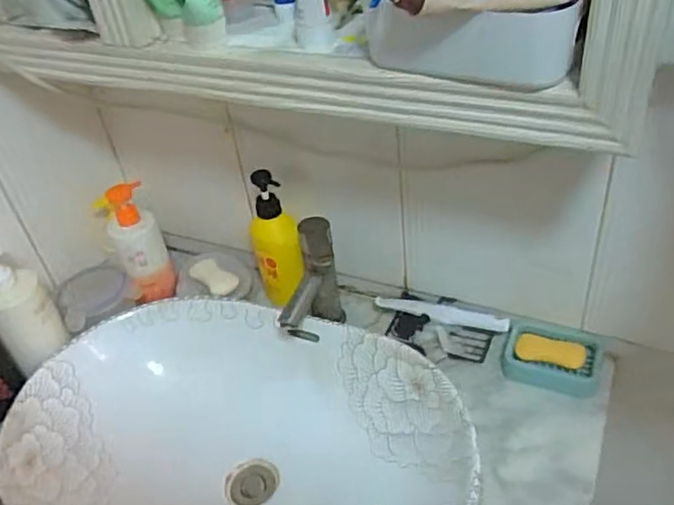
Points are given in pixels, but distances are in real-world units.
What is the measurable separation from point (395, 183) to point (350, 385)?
0.281 metres

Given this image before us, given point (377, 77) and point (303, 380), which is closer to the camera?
point (377, 77)

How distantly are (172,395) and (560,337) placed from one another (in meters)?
0.545

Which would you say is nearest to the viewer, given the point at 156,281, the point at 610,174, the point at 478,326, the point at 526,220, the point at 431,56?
the point at 431,56

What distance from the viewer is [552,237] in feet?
2.570

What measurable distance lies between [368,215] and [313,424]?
298 mm

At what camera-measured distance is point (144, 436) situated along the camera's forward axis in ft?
2.860

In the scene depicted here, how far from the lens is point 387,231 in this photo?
2.923ft

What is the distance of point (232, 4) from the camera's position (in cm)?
70.0

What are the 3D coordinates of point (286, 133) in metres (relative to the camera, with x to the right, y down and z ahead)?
(-0.066, -0.157, 0.835)

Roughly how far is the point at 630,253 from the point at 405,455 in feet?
1.227

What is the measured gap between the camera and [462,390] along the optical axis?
819mm

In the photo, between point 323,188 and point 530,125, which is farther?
point 323,188

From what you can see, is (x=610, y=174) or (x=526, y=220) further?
(x=526, y=220)

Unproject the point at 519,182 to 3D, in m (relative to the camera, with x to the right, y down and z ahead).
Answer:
(0.218, -0.084, 0.745)

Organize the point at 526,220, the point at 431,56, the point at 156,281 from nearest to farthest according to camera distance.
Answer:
1. the point at 431,56
2. the point at 526,220
3. the point at 156,281

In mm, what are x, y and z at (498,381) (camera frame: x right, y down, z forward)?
(214, 171, 827)

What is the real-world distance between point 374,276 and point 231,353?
23.9 cm

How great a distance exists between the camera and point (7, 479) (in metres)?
0.749

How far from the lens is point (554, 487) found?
0.712m

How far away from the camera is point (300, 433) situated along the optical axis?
86.9 cm

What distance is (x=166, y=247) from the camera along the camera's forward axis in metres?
0.996

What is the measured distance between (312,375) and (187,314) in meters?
0.208
